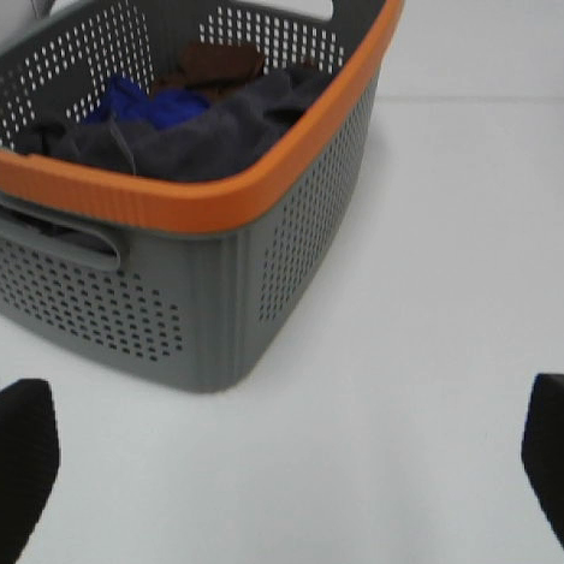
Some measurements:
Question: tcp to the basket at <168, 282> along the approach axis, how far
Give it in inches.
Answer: Along the gripper's pointing direction, the basket at <168, 282> lies ahead of the fingertips by 8.3 in.

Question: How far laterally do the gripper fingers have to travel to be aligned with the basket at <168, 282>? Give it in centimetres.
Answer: The left/right displacement of the basket at <168, 282> relative to the tool tip is 6.7 cm left.

